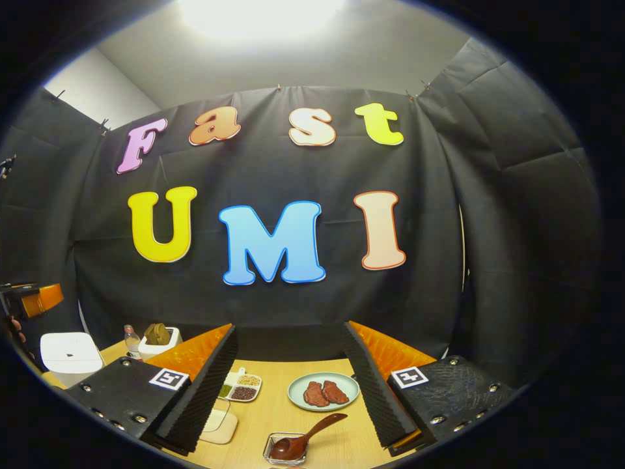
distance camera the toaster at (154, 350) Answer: 37.6 centimetres.
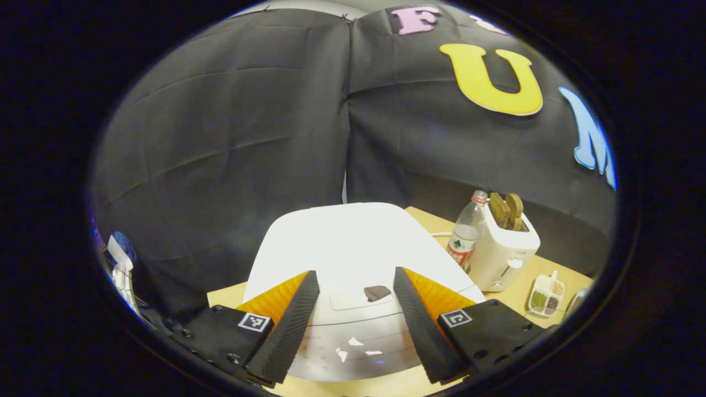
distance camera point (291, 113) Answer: 60.4 centimetres.
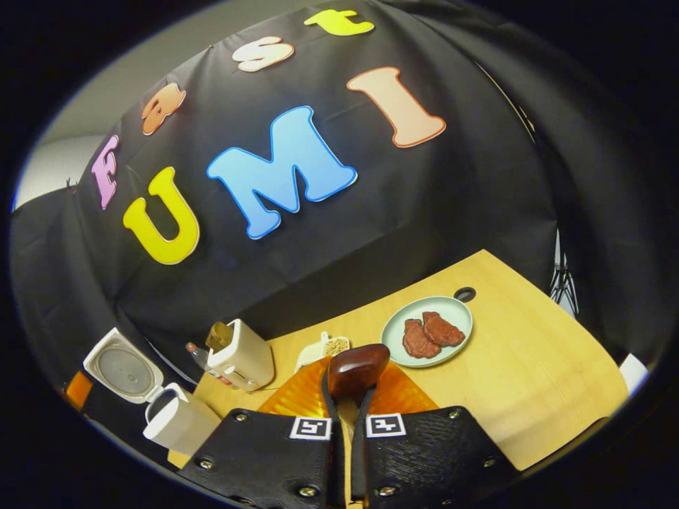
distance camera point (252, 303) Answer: 67.7 centimetres.
